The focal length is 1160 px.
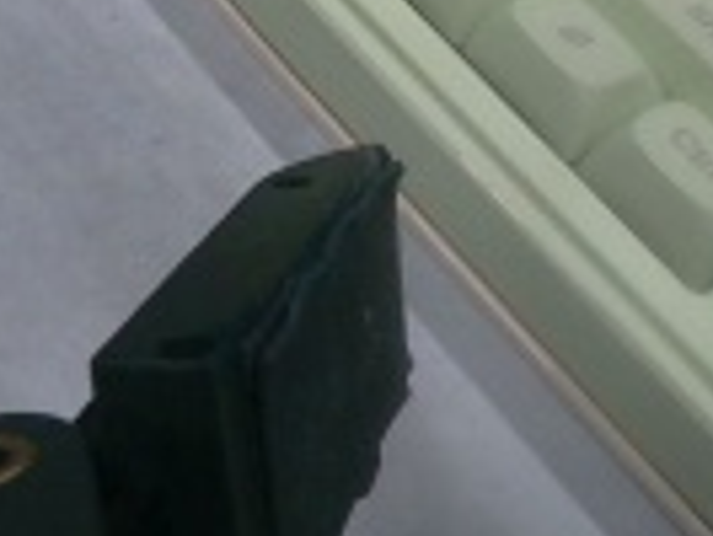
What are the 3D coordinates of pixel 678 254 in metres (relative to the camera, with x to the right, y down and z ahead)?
(0.039, -0.001, 0.137)

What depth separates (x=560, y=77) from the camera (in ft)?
0.475

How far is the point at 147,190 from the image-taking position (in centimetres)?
16.1

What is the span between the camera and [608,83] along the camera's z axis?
14.4 centimetres

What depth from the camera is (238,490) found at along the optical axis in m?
0.072

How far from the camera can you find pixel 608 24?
150mm

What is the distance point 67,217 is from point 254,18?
3.8cm

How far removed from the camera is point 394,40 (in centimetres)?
15.5

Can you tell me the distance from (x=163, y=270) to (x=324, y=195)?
67mm

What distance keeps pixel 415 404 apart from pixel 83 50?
0.070 m

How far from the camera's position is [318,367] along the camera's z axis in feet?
0.265

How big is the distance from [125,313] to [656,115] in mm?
69

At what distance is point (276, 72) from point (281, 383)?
105 millimetres

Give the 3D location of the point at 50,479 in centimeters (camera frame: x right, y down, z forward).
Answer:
(-1.6, 1.1, 7.0)

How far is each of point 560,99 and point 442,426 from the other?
0.043 m

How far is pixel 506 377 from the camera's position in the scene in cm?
15.1

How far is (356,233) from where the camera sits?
88 mm

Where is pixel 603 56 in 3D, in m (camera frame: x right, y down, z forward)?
(0.032, -0.027, 0.146)
